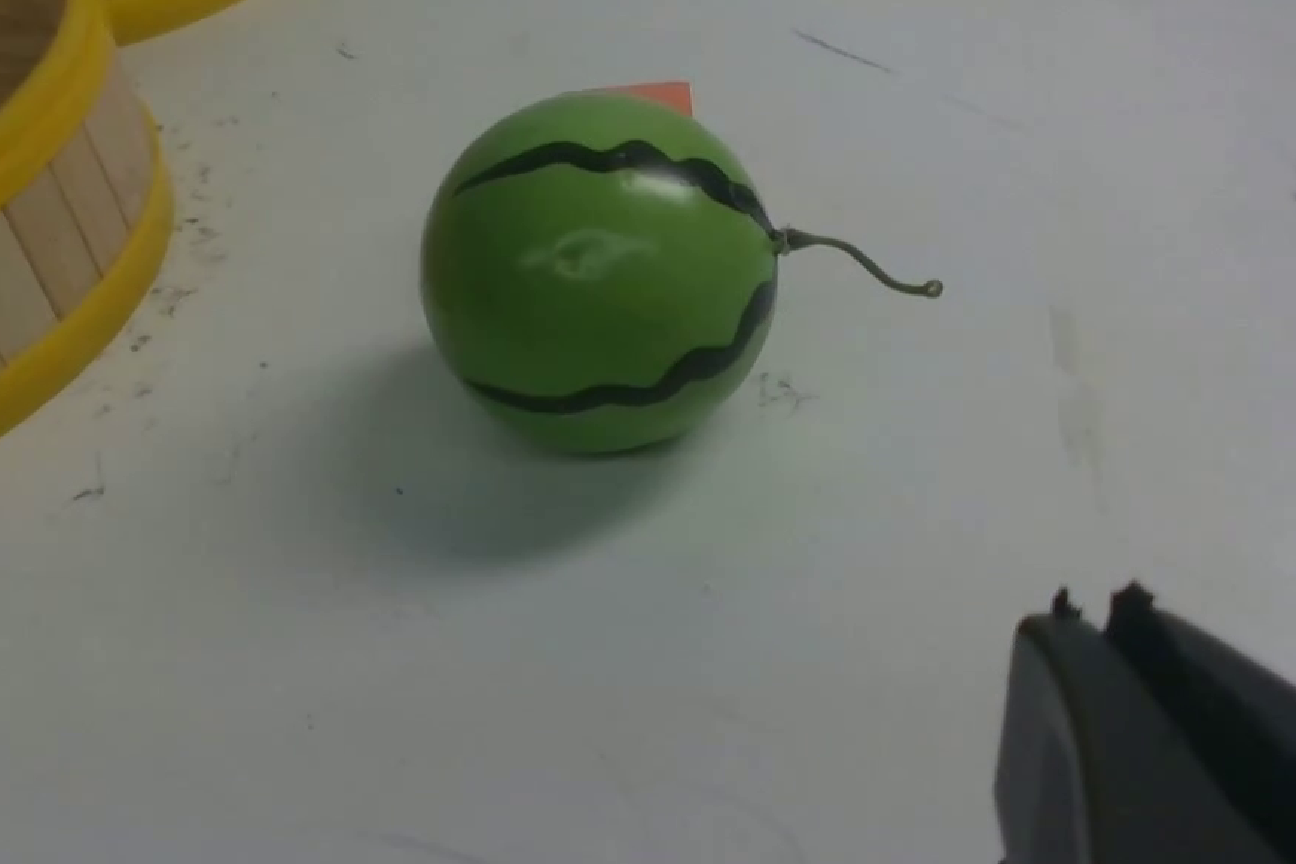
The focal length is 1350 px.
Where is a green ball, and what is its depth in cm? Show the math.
Location: (603, 247)
Edge pixels: (472, 143), (725, 397)
Apparent size = √((725 − 472)² + (397 − 143)²) = 359 px
Physical size ≈ 7.2 cm
Distance from the camera = focal length × physical size ÷ apparent size = 1350 × 7.2 ÷ 359 = 27.1 cm
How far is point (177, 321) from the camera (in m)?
0.356
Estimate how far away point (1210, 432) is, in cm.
28.6
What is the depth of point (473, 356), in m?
0.268
